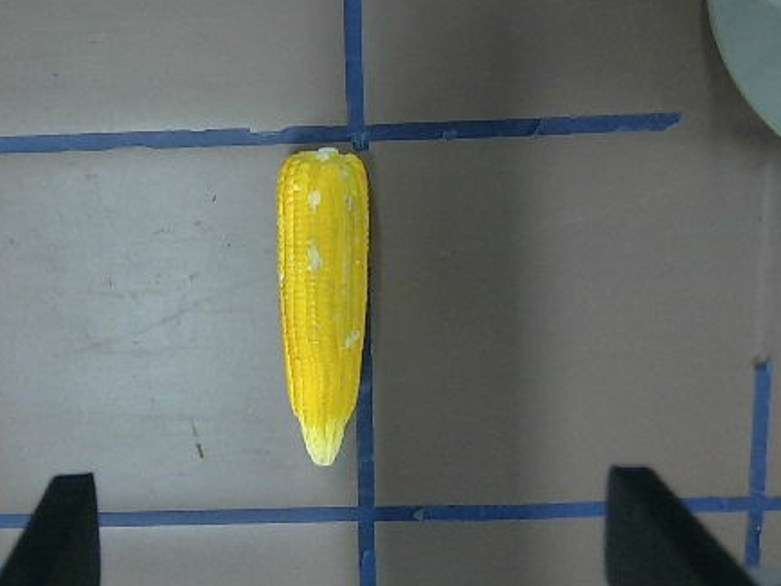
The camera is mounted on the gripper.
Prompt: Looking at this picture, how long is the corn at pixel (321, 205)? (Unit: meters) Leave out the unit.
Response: 0.178

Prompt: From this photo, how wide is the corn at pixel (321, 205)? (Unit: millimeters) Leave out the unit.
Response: 47

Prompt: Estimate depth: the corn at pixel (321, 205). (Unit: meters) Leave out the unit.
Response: 0.436

